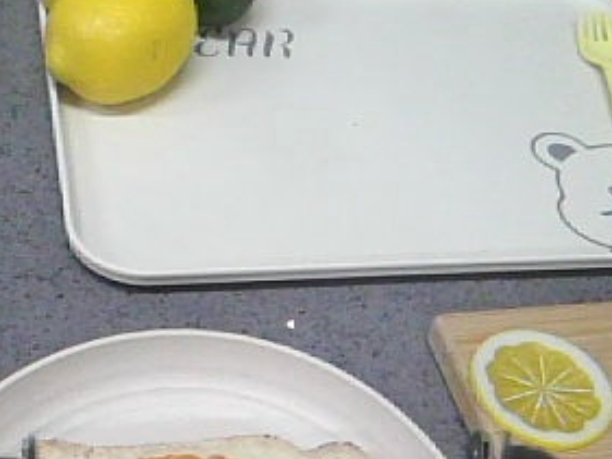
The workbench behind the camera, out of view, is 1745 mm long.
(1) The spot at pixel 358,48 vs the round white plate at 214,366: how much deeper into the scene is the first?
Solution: About 0.219 m.
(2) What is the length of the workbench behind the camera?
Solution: 1745 mm
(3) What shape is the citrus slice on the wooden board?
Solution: Round
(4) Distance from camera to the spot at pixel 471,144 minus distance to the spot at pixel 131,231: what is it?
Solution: About 0.099 m.
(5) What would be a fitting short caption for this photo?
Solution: Lemons, a bear tray and a plate
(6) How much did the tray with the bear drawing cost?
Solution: The photo doesn't show a price, so I can't tell what it cost.
